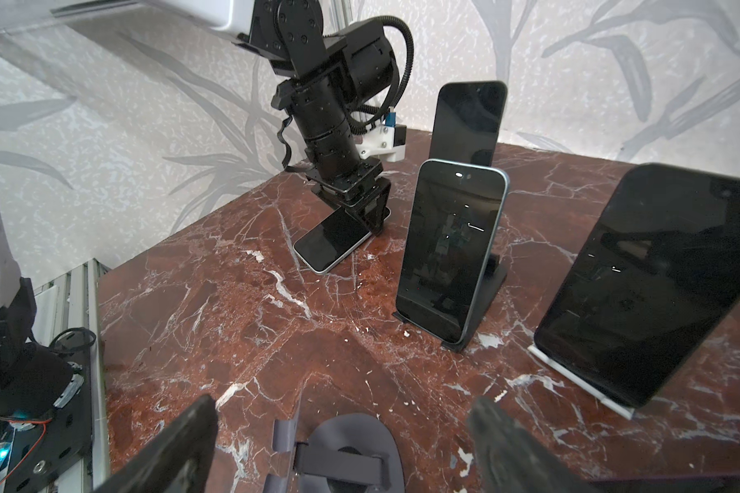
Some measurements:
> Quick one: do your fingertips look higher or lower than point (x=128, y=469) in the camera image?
higher
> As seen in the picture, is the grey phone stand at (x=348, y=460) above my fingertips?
no
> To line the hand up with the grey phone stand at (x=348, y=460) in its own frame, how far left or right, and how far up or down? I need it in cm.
right by 0.8; down by 13.5
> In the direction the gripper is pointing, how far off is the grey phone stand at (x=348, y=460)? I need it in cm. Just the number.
5.6
